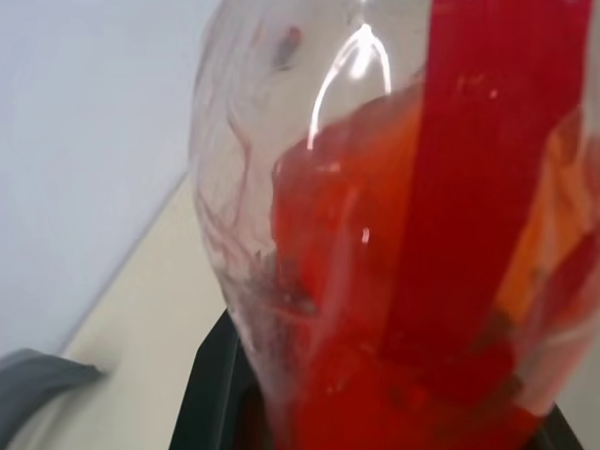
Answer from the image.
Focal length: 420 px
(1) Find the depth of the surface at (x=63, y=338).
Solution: 46.2 cm.
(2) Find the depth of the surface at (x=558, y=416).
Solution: 6.8 cm.
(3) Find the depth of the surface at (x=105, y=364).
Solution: 38.8 cm.
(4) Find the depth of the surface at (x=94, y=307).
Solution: 47.6 cm.
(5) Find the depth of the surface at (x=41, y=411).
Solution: 40.6 cm.
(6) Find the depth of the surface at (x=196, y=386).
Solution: 6.3 cm.
